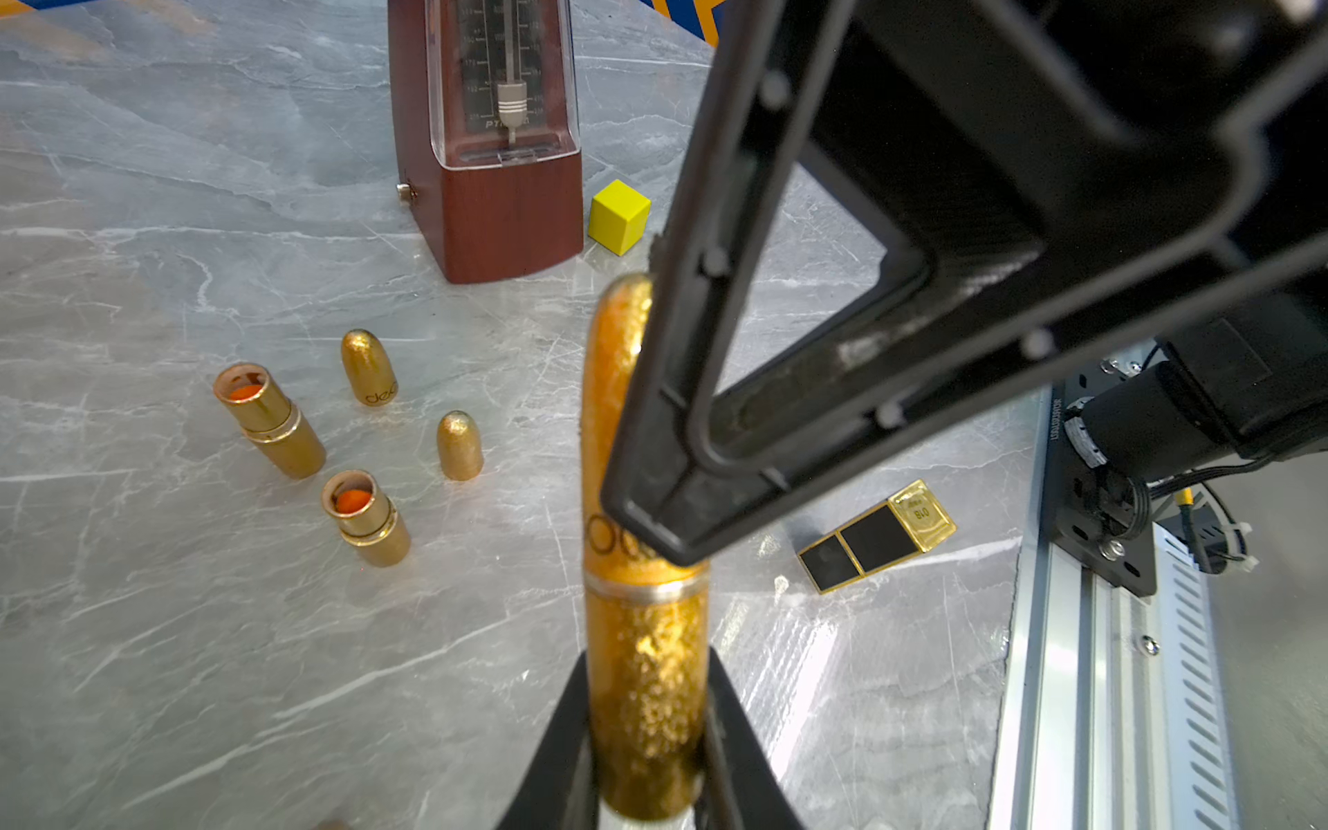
Can you estimate how far the gold bullet-shaped lipstick located at 274,425 is from the gold cap located at 371,375? -> 1.9 inches
How long is the gold bullet-shaped lipstick located at 274,425 physically? -> 2.2 inches
I'm trying to tell which is farther from the camera, the yellow block located at 620,209 or the brown metronome. -> The yellow block
